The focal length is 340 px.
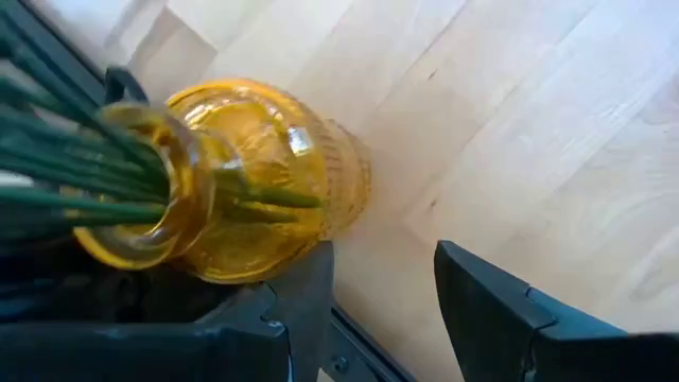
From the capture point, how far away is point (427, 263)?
0.186m

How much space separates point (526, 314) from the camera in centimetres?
6.1

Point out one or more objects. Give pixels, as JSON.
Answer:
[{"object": "yellow vase", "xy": [228, 180]}]

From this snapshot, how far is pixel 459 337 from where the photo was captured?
0.279 feet

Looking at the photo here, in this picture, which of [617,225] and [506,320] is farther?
[617,225]

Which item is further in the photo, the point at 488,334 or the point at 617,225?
the point at 617,225

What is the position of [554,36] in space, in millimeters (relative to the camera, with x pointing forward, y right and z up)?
(164, 102, 76)

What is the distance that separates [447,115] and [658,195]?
0.104 m

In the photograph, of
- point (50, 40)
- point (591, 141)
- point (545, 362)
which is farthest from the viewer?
point (50, 40)

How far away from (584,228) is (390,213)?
0.095 meters

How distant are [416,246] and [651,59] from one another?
0.455 feet

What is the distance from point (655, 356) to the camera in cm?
3.7

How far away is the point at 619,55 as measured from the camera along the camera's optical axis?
15.8cm

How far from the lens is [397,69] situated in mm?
181

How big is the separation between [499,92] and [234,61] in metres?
0.147

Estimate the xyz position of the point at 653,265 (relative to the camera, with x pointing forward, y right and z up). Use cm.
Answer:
(16.1, 14.7, -3.4)

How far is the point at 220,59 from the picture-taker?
0.204m

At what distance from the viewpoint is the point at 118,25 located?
0.218m
